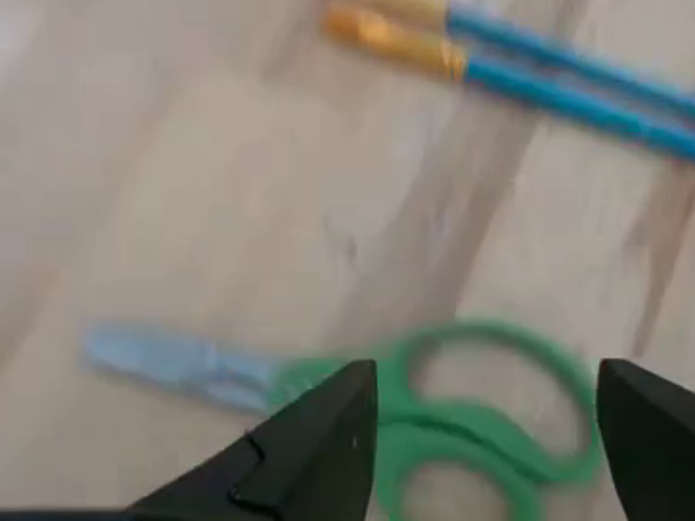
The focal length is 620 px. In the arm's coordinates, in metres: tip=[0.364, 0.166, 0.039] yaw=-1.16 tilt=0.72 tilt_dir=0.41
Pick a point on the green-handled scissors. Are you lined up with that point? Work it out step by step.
Green-handled scissors: at (454, 430)
Going straight down, the gripper lands at: (471, 411)
Offset right in the picture ≈ -0.004 m
Offset up in the picture ≈ -0.005 m
Picture right, in the arm's axes = (cos(yaw), sin(yaw)) = (cos(-1.16), sin(-1.16)) = (0.399, -0.917)
Picture up, in the arm's axes = (-sin(yaw), cos(yaw)) = (0.917, 0.399)
Move = offset right × picture right + offset up × picture up = -0.004 × (0.399, -0.917) + (-0.005) × (0.917, 0.399) = (-0.006, 0.002) m
New position = tip + move = (0.364, 0.166) + (-0.006, 0.002) = (0.358, 0.168) m
Length of the move = √((-0.006)² + 0.002²) = 0.006 m
Lined up (within 0.02 m)? 0.006 < 0.02, so yes
